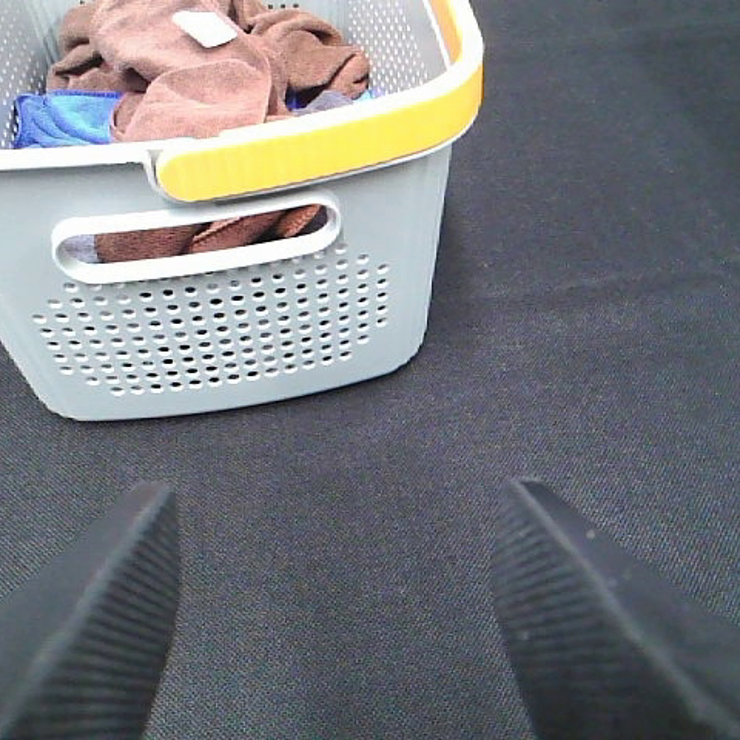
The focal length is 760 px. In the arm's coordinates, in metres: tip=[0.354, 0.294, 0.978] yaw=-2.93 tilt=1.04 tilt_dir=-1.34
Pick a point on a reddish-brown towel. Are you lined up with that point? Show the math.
Reddish-brown towel: pixel (205, 65)
Going straight down, the gripper lands: below the picture
Error right in the picture ≈ -0.080 m
Error up in the picture ≈ 0.378 m
Picture right, in the arm's axes = (cos(yaw), sin(yaw)) = (cos(-2.93), sin(-2.93)) = (-0.978, -0.210)
Picture up, in the arm's axes = (-sin(yaw), cos(yaw)) = (0.210, -0.978)
Move = error right × picture right + error up × picture up = -0.080 × (-0.978, -0.210) + 0.378 × (0.210, -0.978) = (0.158, -0.353) m
New position = tip + move = (0.354, 0.294) + (0.158, -0.353) = (0.512, -0.059) m
Distance to move = √(0.158² + (-0.353)²) = 0.387 m
Lined up (within 0.02 m)? 0.387 ≥ 0.02, so no
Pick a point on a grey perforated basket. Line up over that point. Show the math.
Grey perforated basket: pixel (230, 330)
Going straight down, the gripper lands: below the picture
Error right in the picture ≈ -0.053 m
Error up in the picture ≈ 0.185 m
Picture right, in the arm's axes = (cos(yaw), sin(yaw)) = (cos(-2.93), sin(-2.93)) = (-0.978, -0.210)
Picture up, in the arm's axes = (-sin(yaw), cos(yaw)) = (0.210, -0.978)
Move = error right × picture right + error up × picture up = -0.053 × (-0.978, -0.210) + 0.185 × (0.210, -0.978) = (0.091, -0.170) m
New position = tip + move = (0.354, 0.294) + (0.091, -0.170) = (0.445, 0.124) m
Distance to move = √(0.091² + (-0.170)²) = 0.193 m
Lined up before the move (within 0.02 m)? 0.193 ≥ 0.02, so no
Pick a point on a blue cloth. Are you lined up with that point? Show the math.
Blue cloth: pixel (60, 116)
Going straight down, the gripper lands: below the picture
Error right in the picture ≈ -0.176 m
Error up in the picture ≈ 0.365 m
Picture right, in the arm's axes = (cos(yaw), sin(yaw)) = (cos(-2.93), sin(-2.93)) = (-0.978, -0.210)
Picture up, in the arm's axes = (-sin(yaw), cos(yaw)) = (0.210, -0.978)
Move = error right × picture right + error up × picture up = -0.176 × (-0.978, -0.210) + 0.365 × (0.210, -0.978) = (0.249, -0.320) m
New position = tip + move = (0.354, 0.294) + (0.249, -0.320) = (0.603, -0.026) m
Distance to move = √(0.249² + (-0.320)²) = 0.405 m
Lined up (within 0.02 m)? 0.405 ≥ 0.02, so no
